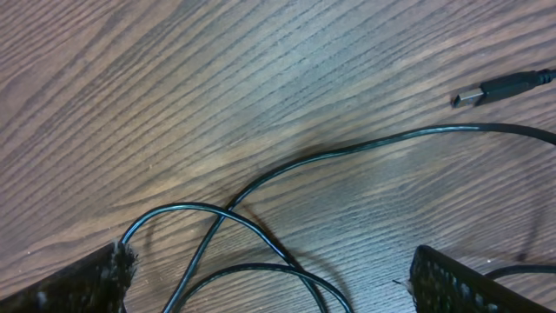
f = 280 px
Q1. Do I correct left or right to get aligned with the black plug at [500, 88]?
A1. Right

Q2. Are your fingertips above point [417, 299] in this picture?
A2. Yes

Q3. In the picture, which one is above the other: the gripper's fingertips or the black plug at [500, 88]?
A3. The black plug at [500, 88]

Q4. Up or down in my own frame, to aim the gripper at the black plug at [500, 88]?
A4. Up

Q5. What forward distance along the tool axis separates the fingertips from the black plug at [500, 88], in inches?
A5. About 3.7 in

